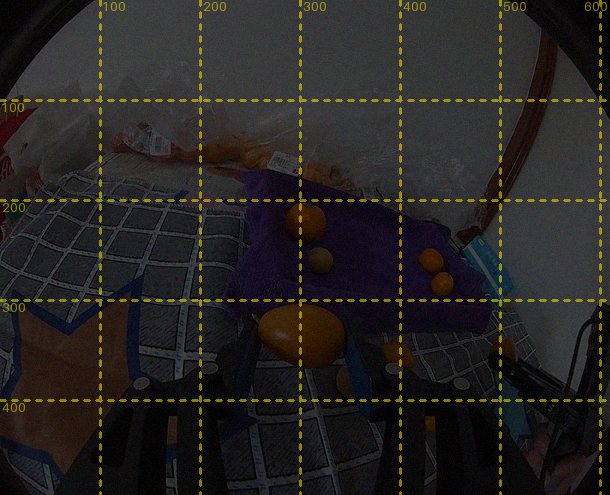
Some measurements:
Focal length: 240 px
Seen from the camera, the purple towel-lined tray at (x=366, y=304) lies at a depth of 0.169 m.
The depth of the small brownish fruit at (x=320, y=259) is 0.210 m.
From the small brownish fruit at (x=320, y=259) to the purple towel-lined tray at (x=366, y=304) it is 0.062 m.
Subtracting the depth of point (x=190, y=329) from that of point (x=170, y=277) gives 0.024 m.
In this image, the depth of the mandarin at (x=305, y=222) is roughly 0.230 m.
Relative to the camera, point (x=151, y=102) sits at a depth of 0.196 m.
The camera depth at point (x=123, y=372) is 0.094 m.
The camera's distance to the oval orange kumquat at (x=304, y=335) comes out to 0.098 m.
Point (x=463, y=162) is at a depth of 0.284 m.
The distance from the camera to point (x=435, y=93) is 0.365 m.
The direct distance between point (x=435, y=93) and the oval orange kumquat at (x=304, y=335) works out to 0.589 m.
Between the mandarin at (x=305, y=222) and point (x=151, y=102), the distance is 0.253 m.
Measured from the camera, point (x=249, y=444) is 0.096 m away.
